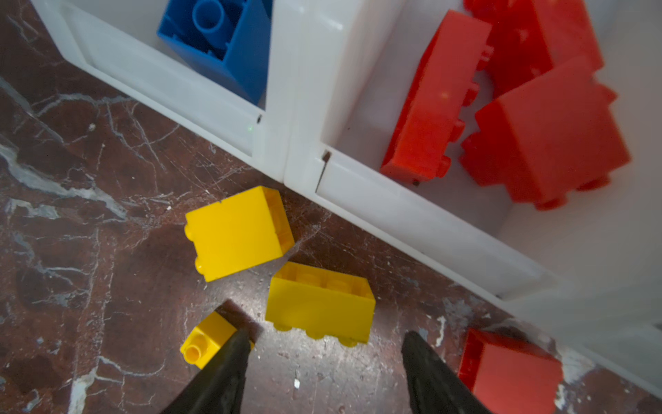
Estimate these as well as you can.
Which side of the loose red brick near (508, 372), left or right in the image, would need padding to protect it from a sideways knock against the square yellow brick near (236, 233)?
left
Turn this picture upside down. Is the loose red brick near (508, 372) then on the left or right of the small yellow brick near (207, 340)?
left
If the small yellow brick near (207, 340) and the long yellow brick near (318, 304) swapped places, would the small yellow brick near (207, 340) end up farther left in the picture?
no
